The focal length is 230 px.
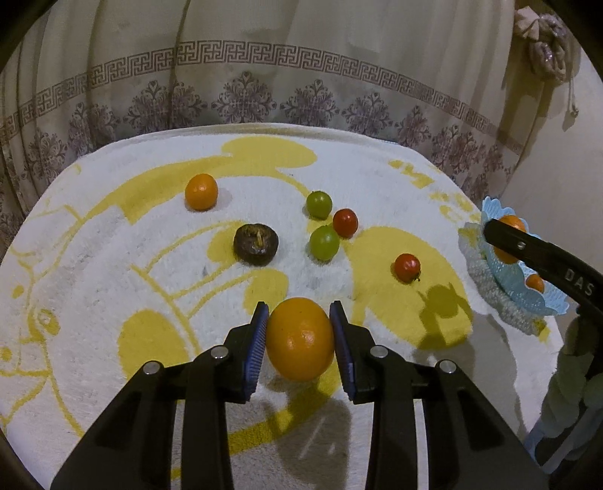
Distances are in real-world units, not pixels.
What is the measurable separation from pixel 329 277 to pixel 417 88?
0.590 m

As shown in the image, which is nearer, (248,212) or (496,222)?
(496,222)

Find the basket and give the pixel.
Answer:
[528, 298]

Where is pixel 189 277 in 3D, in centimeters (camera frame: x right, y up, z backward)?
(-9.0, -2.5, -17.6)

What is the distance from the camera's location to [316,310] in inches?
4.37

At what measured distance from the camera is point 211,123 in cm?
42.2

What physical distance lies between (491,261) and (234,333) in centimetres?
30.1

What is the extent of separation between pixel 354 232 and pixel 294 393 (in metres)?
0.167

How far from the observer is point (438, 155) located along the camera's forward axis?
523 millimetres

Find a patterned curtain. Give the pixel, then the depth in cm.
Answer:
(264, 75), 38.2 cm

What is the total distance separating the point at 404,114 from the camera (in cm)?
51.1

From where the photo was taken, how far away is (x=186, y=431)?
0.040 meters

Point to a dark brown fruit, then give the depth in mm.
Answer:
(255, 244), 188 mm

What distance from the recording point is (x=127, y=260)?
166 millimetres

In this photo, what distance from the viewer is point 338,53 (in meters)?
0.365

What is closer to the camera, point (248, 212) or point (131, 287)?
point (131, 287)

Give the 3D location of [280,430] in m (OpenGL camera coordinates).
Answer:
(-0.012, -0.113, -0.111)

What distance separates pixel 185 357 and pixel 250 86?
49.4cm

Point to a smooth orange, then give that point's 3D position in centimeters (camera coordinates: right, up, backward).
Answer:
(300, 338), at (0.1, -4.1, -10.0)

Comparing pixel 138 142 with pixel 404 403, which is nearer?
pixel 404 403

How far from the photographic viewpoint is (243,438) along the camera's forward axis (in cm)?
10.3
